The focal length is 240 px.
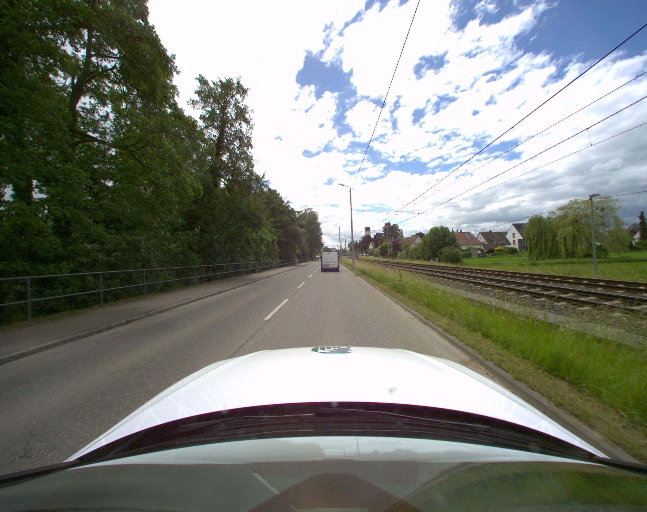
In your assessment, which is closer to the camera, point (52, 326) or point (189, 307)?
point (52, 326)

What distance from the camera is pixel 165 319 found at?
6.65m

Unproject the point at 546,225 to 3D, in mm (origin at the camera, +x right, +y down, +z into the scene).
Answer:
(47410, -6276, 52622)

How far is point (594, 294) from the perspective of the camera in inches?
305

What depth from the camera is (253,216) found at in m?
17.2

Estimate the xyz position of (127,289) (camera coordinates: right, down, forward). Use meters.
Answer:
(-8.15, 1.40, 9.86)

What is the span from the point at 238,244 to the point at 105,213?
9794mm

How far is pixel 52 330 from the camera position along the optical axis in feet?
18.9

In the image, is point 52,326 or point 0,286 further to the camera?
point 0,286

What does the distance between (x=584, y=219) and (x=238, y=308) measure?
65625mm

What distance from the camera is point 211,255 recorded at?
1652 cm

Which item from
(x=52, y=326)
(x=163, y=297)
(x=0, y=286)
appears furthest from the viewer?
(x=163, y=297)

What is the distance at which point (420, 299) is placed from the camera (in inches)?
290

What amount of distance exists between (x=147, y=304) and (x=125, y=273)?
7.41ft

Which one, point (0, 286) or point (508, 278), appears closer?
point (0, 286)

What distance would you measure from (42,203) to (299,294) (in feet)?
33.2

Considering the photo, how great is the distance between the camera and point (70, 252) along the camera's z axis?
7948mm

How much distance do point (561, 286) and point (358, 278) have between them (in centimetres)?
988

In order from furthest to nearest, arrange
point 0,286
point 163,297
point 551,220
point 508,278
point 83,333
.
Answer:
point 551,220, point 508,278, point 163,297, point 0,286, point 83,333

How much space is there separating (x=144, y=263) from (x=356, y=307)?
9.81 meters

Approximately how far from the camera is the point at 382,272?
1327 cm

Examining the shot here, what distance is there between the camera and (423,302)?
7.16 meters

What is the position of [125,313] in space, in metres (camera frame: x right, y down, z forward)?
(-6.11, 1.75, 7.31)
